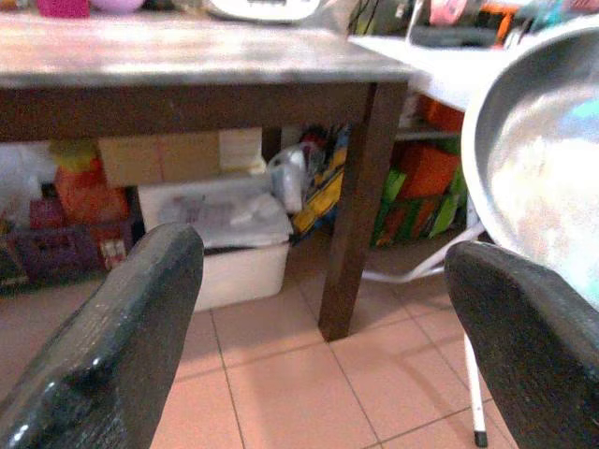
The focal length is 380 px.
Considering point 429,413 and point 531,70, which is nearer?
point 531,70

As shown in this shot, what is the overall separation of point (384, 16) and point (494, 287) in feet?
3.692

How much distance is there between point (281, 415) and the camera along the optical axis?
0.844m

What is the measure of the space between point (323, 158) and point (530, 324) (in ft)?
3.388

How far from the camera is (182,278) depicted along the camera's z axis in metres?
0.083

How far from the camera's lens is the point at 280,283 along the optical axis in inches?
42.56

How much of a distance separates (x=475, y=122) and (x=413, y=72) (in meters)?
0.488

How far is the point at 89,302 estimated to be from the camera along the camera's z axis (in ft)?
0.211

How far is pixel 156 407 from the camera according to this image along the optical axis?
0.073 metres

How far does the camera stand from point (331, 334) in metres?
0.987

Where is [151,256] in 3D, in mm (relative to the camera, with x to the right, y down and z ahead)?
(-31, 6, 76)

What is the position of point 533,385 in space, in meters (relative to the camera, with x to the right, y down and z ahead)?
(0.041, 0.029, 0.068)

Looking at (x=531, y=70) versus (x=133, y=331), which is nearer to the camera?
(x=133, y=331)

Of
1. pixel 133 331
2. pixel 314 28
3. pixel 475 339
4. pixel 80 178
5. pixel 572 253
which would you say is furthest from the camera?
pixel 80 178

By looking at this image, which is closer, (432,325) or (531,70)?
(531,70)

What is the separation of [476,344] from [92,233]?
113.1 cm

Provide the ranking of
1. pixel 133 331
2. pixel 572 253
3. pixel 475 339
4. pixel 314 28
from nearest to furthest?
1. pixel 133 331
2. pixel 475 339
3. pixel 572 253
4. pixel 314 28

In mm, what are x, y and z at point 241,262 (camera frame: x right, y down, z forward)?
(-156, 96, 969)

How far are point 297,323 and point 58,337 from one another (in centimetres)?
101.3

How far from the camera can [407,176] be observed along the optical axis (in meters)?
1.150

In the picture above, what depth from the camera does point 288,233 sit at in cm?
96.3

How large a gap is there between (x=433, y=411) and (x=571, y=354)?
3.130ft

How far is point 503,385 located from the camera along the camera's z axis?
78 millimetres
